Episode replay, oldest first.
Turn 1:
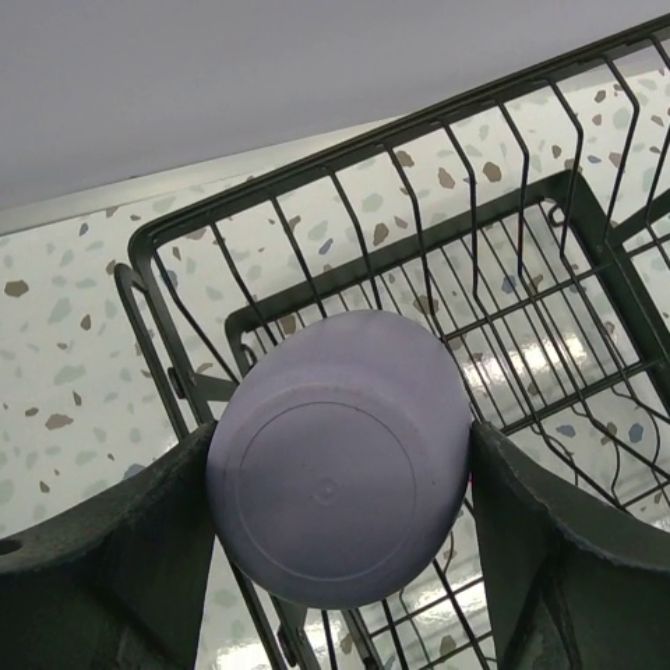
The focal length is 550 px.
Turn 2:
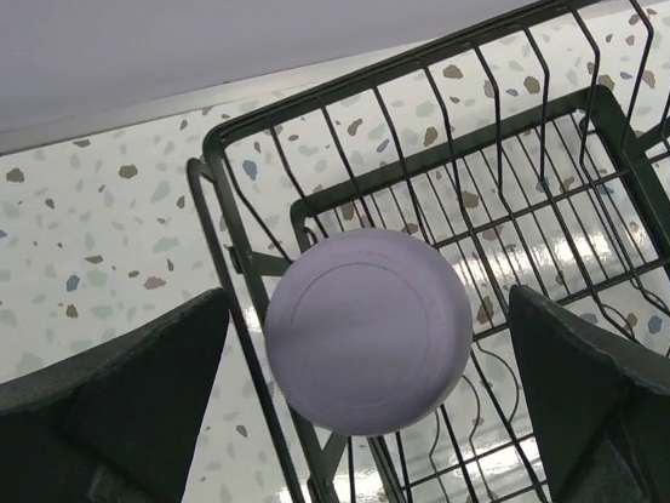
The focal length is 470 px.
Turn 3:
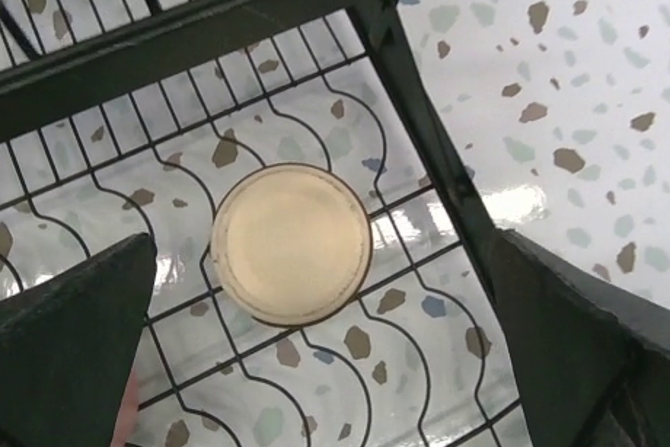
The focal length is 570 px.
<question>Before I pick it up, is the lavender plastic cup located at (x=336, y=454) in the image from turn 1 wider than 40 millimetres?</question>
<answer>Yes</answer>
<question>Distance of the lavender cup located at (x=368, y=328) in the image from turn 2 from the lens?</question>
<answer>Roughly 124 millimetres</answer>
